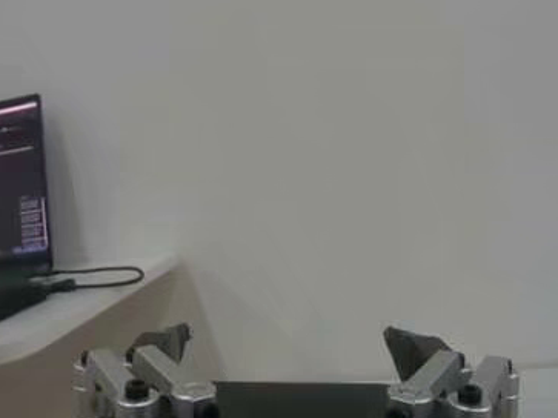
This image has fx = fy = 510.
**Say the depth of the point at 342,371. (Unit: cm)**
68.7 centimetres

**If I'm looking through this camera, how far away is the point at 283,197, in cm?**
68.4 centimetres

**Tell me the distance from the camera to the point at 540,40. (Unit: cm)**
62.0 centimetres

**What distance is the point at 235,8 from the camera at, in cm?**
67.6 centimetres

